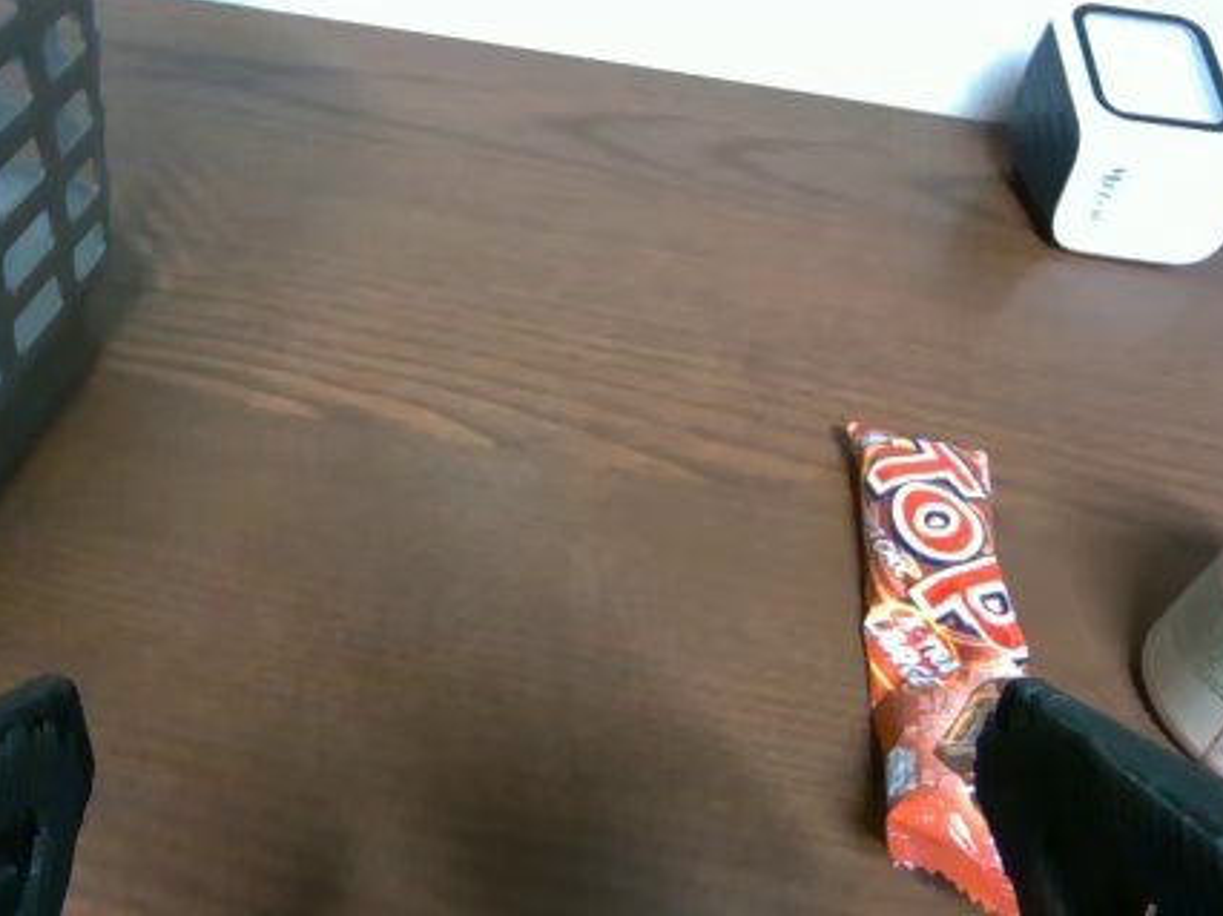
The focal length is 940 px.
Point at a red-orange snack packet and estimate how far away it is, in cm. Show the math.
Location: (943, 638)
Edge pixels: (871, 675), (1025, 658)
Size in pixels = sqrt((1025 - 871)^2 + (675 - 658)^2) = 155 px
Physical size ≈ 4.2 cm
Depth = focal length * physical size / size in pixels = 940 * 4.2 / 155 = 25.5 cm
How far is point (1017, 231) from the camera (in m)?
0.474
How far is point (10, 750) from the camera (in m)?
0.083
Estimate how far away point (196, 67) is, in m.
0.515
